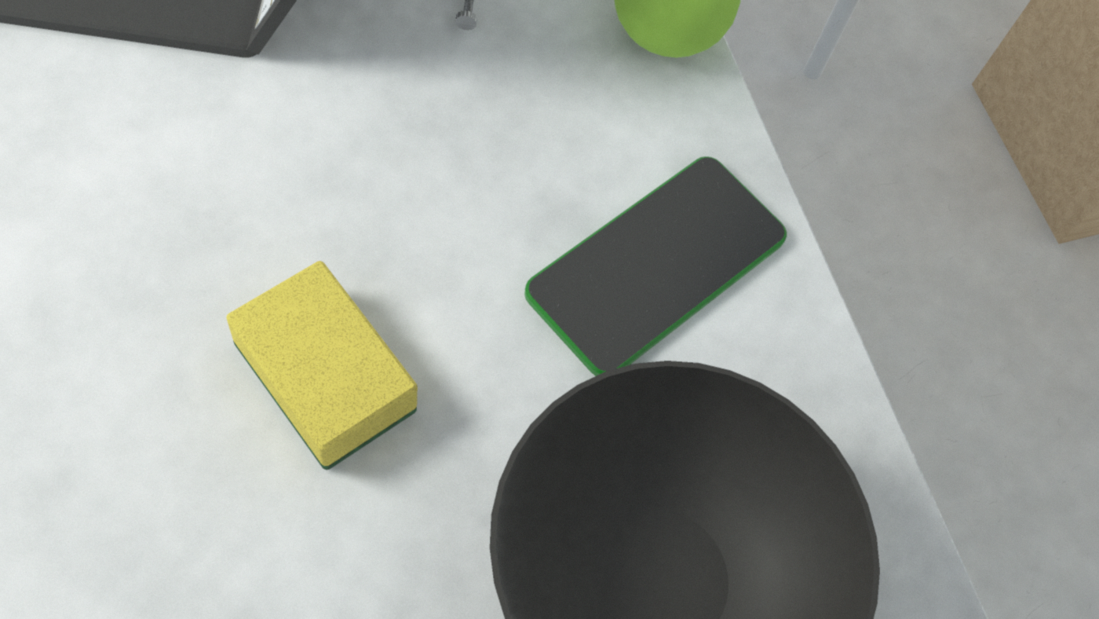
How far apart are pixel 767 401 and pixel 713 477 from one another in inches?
2.44

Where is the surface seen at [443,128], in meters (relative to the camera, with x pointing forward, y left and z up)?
(0.749, 0.067, 0.113)

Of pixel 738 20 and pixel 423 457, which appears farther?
pixel 738 20

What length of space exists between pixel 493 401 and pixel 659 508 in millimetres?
109

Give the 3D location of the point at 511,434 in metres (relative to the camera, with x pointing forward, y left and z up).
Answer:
(0.665, 0.021, -0.070)

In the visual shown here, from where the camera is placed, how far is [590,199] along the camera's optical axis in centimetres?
73.8

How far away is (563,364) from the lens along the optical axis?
68.7 centimetres

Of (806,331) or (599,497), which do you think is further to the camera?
(806,331)

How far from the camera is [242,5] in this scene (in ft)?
2.487

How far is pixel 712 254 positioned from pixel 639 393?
131mm

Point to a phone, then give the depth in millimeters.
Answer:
[655, 265], 713 millimeters

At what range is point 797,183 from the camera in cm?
175.5

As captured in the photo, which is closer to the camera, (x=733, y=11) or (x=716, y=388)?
(x=716, y=388)

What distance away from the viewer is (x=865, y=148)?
5.892 feet

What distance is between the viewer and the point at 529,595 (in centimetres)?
60.0

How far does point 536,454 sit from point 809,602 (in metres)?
0.159

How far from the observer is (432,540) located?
2.080 feet

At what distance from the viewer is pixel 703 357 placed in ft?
2.293
